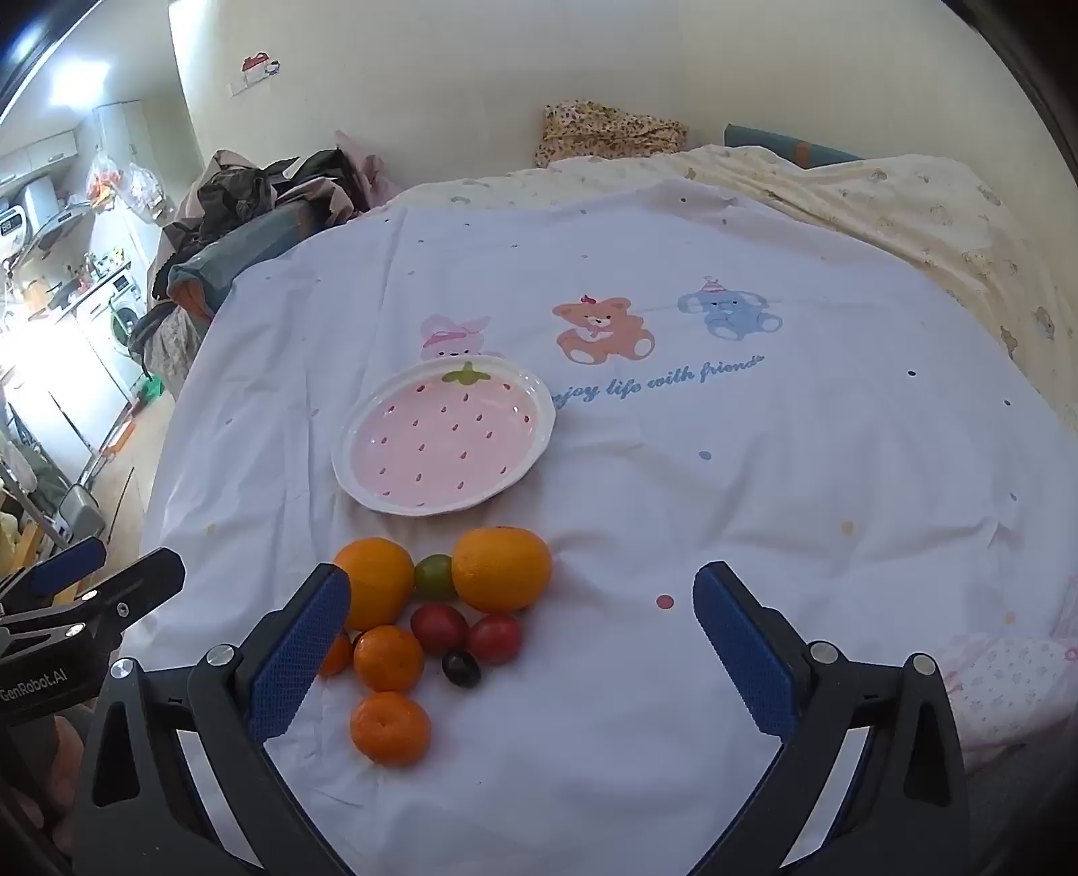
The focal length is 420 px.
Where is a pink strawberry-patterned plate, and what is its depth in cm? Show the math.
Location: (443, 436)
Endpoints: (342, 486), (544, 385)
Apparent size = sqrt((544 - 342)^2 + (486 - 385)^2) = 226 px
Actual size: about 20.0 cm
Distance = focal length * actual size / apparent size = 420 * 20.0 / 226 = 37.2 cm
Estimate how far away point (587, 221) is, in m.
0.701
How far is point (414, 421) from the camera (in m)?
0.404
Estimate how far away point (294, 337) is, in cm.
52.5
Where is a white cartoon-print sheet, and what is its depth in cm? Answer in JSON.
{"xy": [773, 399], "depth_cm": 32.9}
